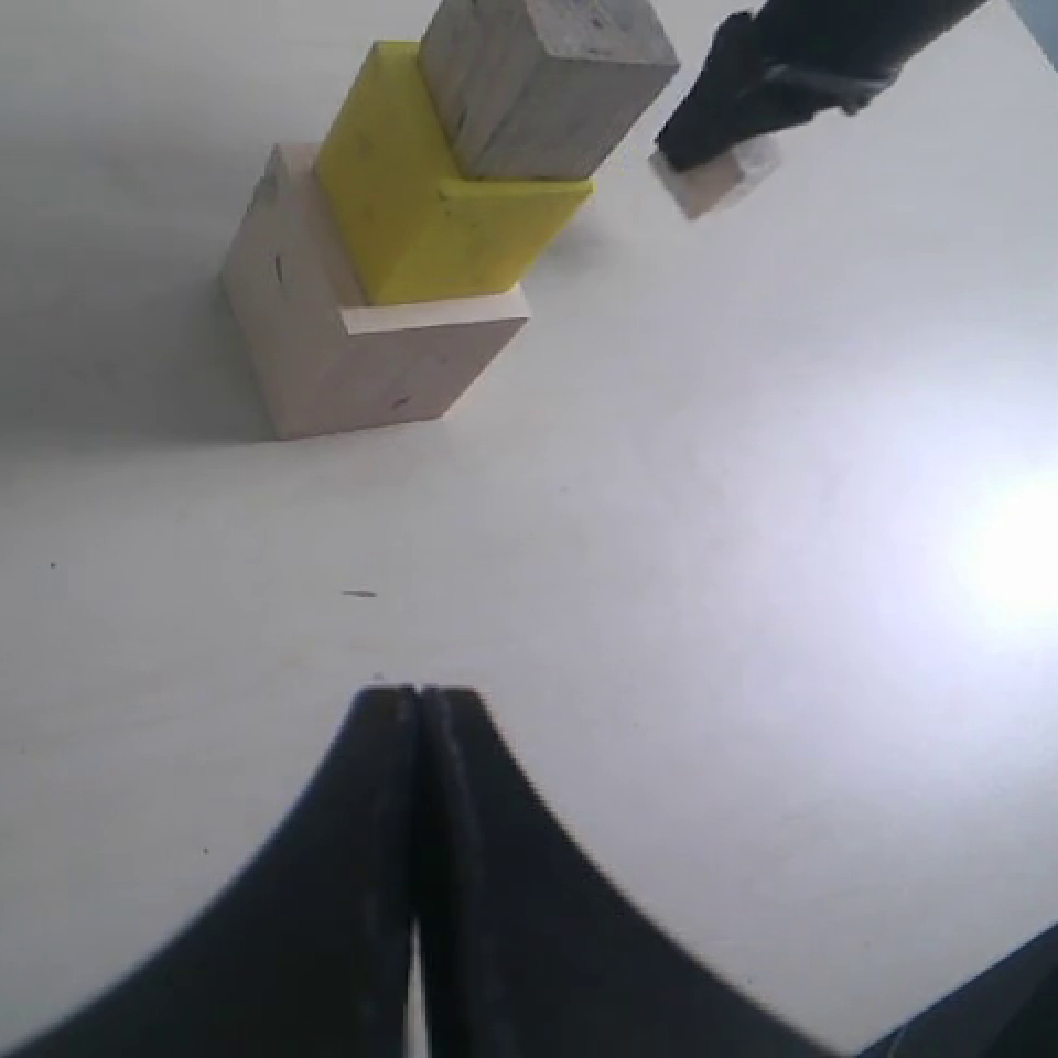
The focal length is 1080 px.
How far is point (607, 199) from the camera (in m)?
0.580
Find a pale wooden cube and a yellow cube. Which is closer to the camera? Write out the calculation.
Pale wooden cube: at (340, 362), depth ~ 38.2 cm
Yellow cube: at (433, 232), depth ~ 34.5 cm
Compare the depths: 34.5 < 38.2
Closer: yellow cube
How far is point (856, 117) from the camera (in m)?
0.724
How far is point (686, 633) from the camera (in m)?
0.468
